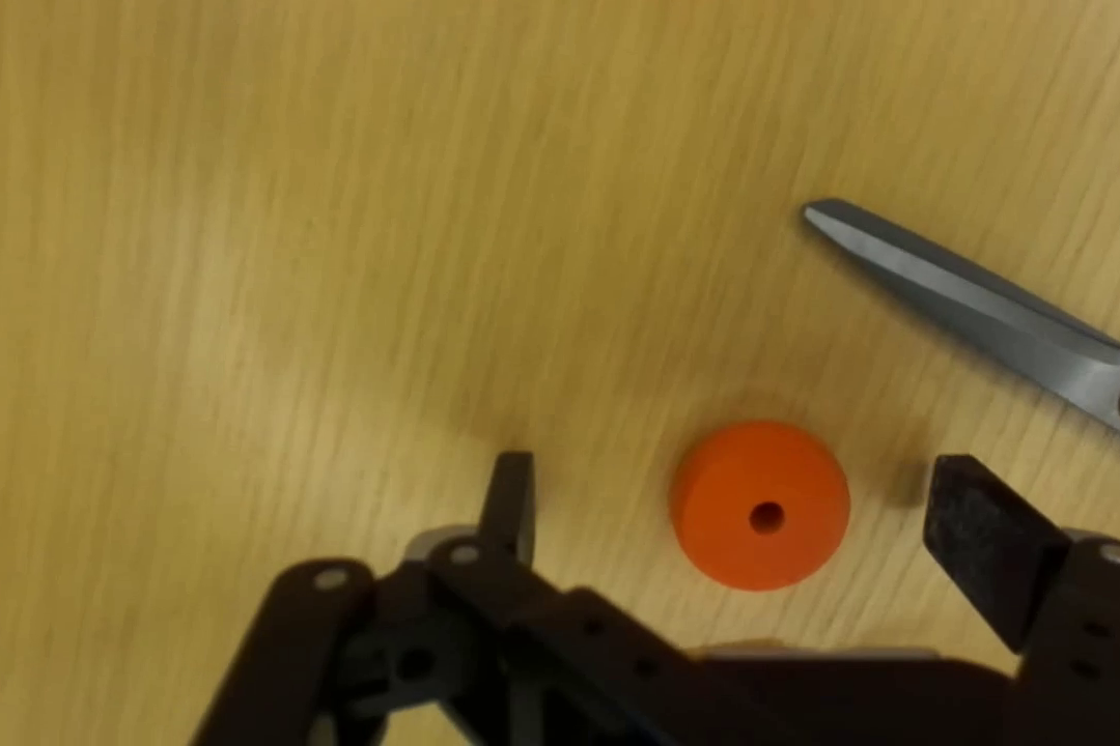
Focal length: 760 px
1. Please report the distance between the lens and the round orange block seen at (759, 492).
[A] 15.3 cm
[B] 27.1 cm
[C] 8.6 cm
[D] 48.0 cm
[A]
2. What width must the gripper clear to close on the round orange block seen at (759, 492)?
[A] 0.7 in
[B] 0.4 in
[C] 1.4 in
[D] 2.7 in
[C]
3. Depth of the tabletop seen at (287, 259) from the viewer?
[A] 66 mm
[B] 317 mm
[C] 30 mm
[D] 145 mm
[D]
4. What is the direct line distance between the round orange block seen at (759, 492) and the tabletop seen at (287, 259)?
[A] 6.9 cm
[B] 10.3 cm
[B]
